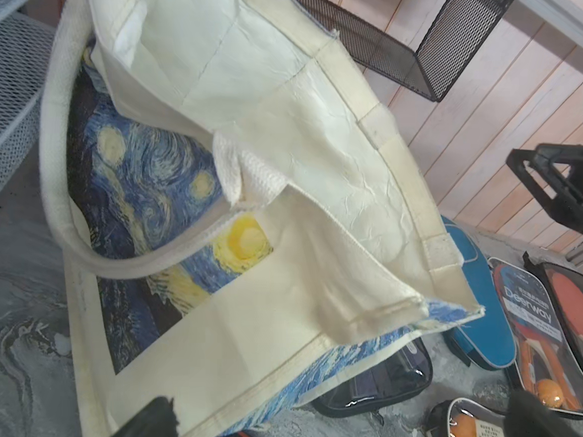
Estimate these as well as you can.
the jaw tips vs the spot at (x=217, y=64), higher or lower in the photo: lower
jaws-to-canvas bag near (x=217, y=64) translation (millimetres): 113 to the left; 65 up; 272 forward
